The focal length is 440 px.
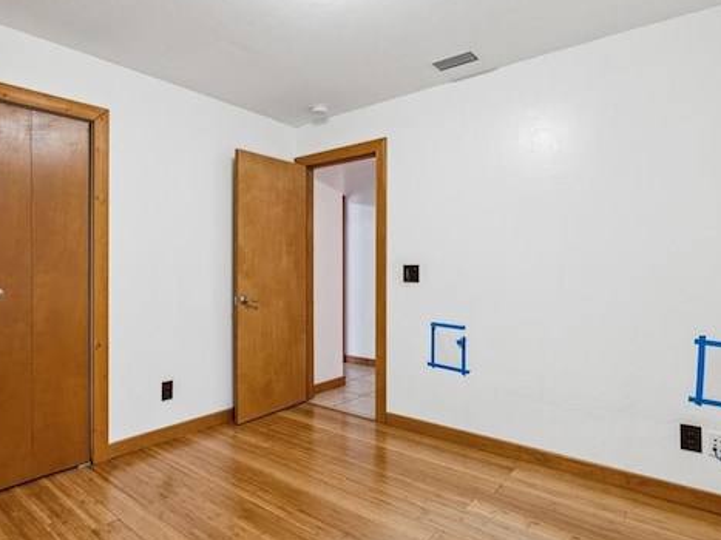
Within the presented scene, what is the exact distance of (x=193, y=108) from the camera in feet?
9.91

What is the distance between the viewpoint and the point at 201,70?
2707mm

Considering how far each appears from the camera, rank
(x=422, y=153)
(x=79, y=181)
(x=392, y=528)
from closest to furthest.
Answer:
1. (x=392, y=528)
2. (x=79, y=181)
3. (x=422, y=153)

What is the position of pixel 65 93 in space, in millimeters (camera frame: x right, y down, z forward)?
(-1641, -980, 2346)

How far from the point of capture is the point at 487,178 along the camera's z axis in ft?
9.45

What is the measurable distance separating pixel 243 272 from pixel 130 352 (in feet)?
3.08

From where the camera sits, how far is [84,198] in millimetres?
2408

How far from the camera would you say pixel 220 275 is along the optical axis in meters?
3.18

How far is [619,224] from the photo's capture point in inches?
97.1

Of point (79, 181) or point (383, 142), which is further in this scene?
point (383, 142)

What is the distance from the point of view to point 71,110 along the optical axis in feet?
7.68

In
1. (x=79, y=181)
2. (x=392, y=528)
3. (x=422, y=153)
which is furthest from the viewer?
(x=422, y=153)

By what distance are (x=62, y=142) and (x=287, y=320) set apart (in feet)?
6.41

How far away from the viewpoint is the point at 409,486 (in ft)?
7.60

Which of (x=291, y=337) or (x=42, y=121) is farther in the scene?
(x=291, y=337)

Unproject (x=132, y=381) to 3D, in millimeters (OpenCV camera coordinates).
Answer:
(-1421, 695, 2599)

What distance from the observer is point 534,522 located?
2.04 m

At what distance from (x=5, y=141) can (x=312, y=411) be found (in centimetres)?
269

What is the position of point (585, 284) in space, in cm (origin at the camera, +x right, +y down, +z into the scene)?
(122, 9, 255)

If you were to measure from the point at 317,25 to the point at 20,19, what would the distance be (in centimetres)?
145

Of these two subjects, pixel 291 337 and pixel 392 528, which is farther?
pixel 291 337

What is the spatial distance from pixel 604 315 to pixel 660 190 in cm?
68

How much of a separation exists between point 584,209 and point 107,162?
2721 millimetres
